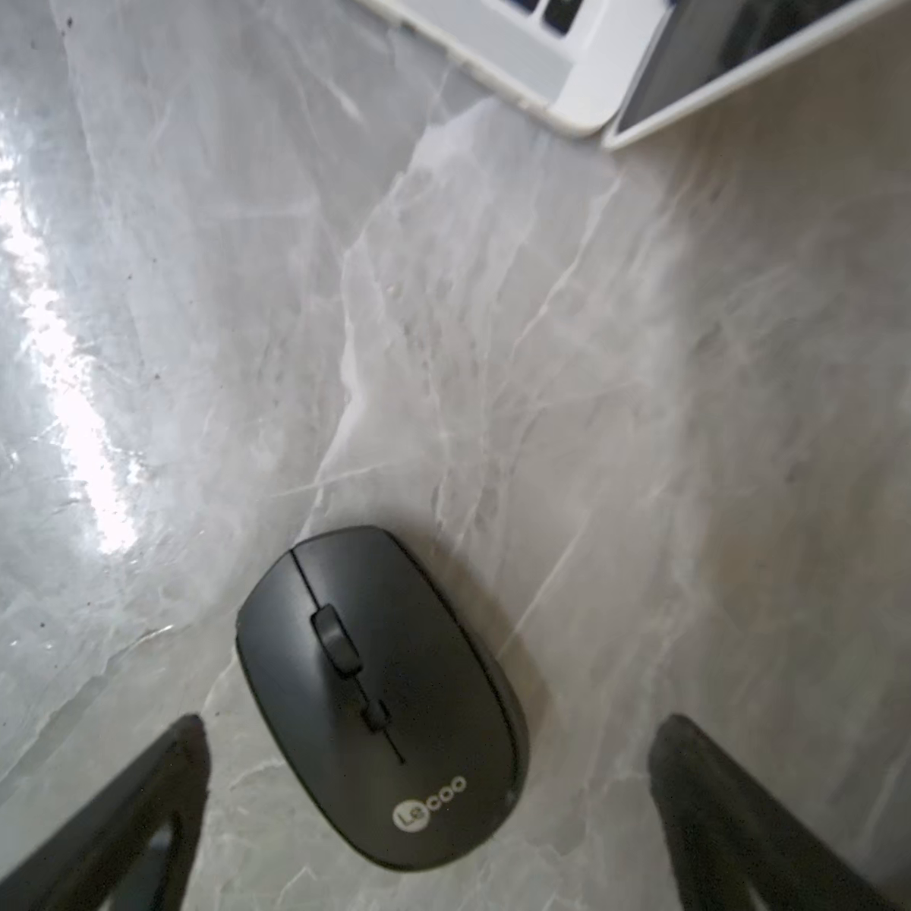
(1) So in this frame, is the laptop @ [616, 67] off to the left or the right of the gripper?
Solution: right
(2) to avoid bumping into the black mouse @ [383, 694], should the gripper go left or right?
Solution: right
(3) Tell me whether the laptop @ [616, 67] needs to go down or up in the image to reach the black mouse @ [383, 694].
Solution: down
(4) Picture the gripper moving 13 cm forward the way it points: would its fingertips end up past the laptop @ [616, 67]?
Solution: yes
